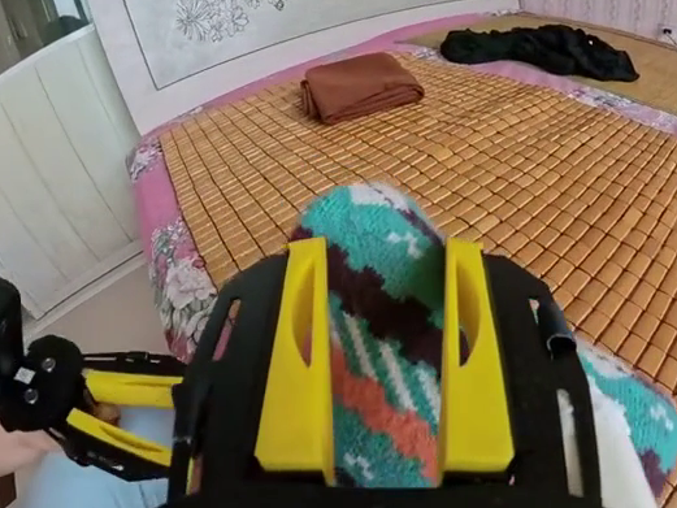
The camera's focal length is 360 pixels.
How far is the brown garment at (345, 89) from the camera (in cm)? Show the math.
True span ≈ 25.0 cm
Endpoints: (302, 100), (408, 73)
Apparent span = √((408 − 302)² + (100 − 73)²) = 109 px
Depth = focal length × true span / apparent span = 360 × 25.0 / 109 = 82.6 cm
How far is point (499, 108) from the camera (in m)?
0.715
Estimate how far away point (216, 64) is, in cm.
103.8
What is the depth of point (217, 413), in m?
0.064
